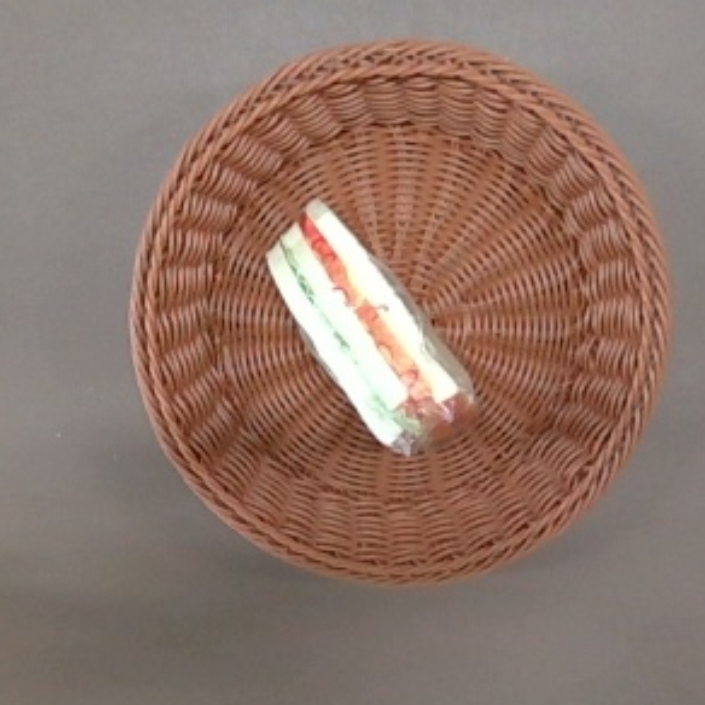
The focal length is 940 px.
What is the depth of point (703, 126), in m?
0.529
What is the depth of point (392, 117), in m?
0.510
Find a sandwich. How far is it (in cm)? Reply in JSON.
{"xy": [373, 329], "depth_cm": 46.5}
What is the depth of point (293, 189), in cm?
52.6
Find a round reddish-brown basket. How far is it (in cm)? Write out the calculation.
Location: (571, 435)
Opposite edges: (399, 42), (399, 583)
Size in pixels = 583 - 42 = 541 px
Physical size ≈ 28.9 cm
Depth = focal length · physical size / size in pixels = 940 · 28.9 / 541 = 50.2 cm
